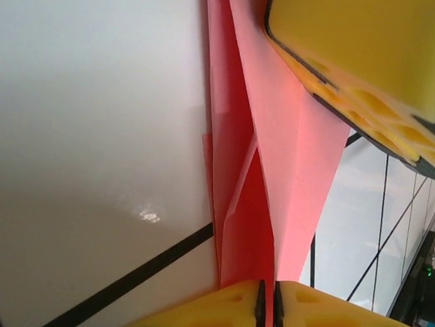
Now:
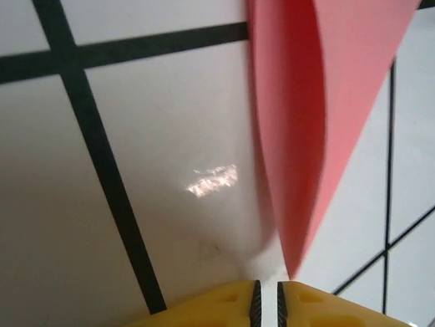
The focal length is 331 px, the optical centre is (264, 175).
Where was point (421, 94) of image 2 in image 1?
[335, 219]
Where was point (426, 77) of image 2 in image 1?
[338, 205]
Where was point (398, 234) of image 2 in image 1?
out of view
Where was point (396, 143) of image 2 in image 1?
[317, 266]
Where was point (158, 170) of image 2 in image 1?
out of view
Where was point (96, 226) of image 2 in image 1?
out of view
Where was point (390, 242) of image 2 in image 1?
out of view
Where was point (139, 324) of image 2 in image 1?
on the gripper
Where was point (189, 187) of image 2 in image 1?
out of view
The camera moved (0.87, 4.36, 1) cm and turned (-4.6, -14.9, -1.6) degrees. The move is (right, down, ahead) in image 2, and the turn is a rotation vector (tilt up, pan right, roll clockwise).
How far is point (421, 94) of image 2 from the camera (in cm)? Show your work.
Match in image 1: (335, 219)
Lens distortion: small
Corrected for the turn = (335, 219) rotated by (4.6, 14.9, 1.6) degrees = (431, 198)
Disparity in y = 198 - 94 = 104 px
Pixels from centre = 198 - 175 = 23 px
Depth = (focal length * move down - pixels from centre * move ahead) / disparity = (331 * 4.36 - 23 * 1) / 104 = (1443.16 - 23) / 104 = 1420.16 / 104 = 13.7 cm
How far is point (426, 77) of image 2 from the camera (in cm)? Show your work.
Match in image 1: (338, 205)
Lens distortion: small
Corrected for the turn = (338, 205) rotated by (4.6, 14.9, 1.6) degrees = (435, 183)
Disparity in y = 183 - 77 = 106 px
Pixels from centre = 183 - 175 = 8 px
Depth = (focal length * move down - pixels from centre * move ahead) / disparity = (331 * 4.36 - 8 * 1) / 106 = (1443.16 - 8) / 106 = 1435.16 / 106 = 13.5 cm
